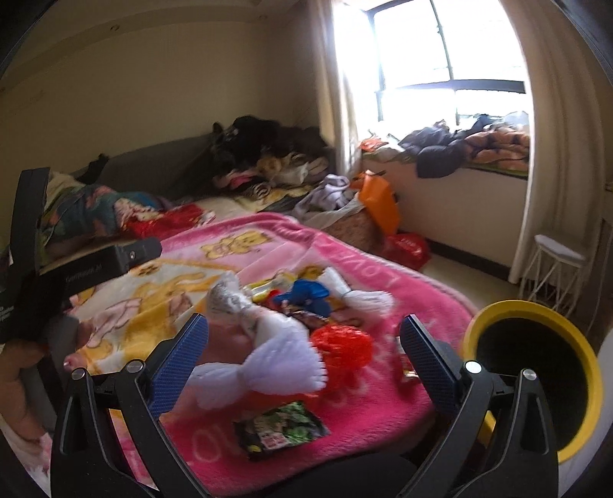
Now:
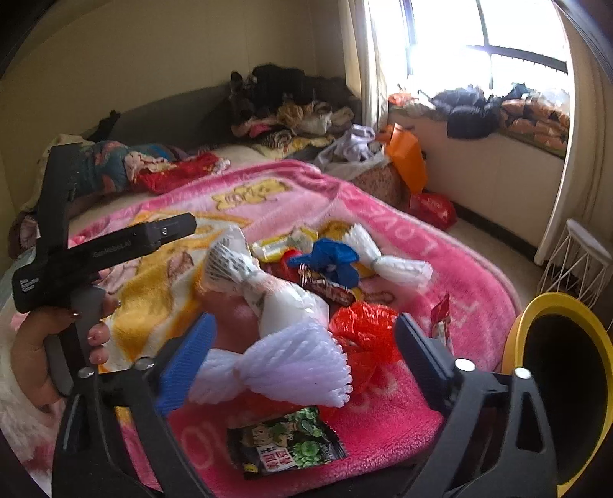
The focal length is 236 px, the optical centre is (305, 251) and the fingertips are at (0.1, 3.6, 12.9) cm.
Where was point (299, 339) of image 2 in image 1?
[286, 343]
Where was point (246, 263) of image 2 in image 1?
[241, 299]
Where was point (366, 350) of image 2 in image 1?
[337, 355]
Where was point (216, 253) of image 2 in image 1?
[216, 292]
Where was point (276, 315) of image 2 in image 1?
[267, 334]
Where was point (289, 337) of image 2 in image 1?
[278, 340]
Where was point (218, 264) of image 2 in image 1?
[218, 300]
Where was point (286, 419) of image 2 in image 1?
[280, 410]
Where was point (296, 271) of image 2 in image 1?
[280, 305]
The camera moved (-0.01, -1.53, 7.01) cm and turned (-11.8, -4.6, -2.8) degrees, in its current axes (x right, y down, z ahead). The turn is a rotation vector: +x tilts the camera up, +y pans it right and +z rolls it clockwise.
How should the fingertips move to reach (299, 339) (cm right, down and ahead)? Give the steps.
Match in image 1: (286, 343)
Lens distortion: small
Corrected for the turn = (286, 343) rotated by (11.8, 4.6, 2.8) degrees = (303, 290)
Parallax in y = 290 - 339 = -49 px
Pixels from centre = 290 - 251 = 39 px
Depth = (focal length * move down - pixels from centre * move ahead) / parallax = (236 * (-1.53) - 39 * 7.01) / (-49) = (-361.08 - 273.39) / (-49) = -634.47 / (-49) = 12.9 cm
Right of the camera ~ -0.3 cm
Down from the camera ~ 5.0 cm
From the fingertips = (right, down, depth) - fingertips = (-0.3, 5.0, 12.9) - (0.1, 3.6, 12.9) = (-0.4, 1.4, 0.0) cm
Between the fingers? maybe
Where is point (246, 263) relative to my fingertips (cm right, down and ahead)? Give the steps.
Match in image 1: (241, 299)
Lens distortion: too large to triangulate
Depth by eye ~ 22.8 cm
Right of the camera = (x - centre x) * depth / focal length = (246 - 305) * 22.8 / 236 = -5.7 cm
Down from the camera = (y - centre y) * depth / focal length = (263 - 251) * 22.8 / 236 = 1.2 cm
From the fingertips = (right, down, depth) - fingertips = (-5.7, 1.2, 22.8) - (0.1, 3.6, 12.9) = (-5.8, -2.4, 9.9) cm
Between the fingers? no
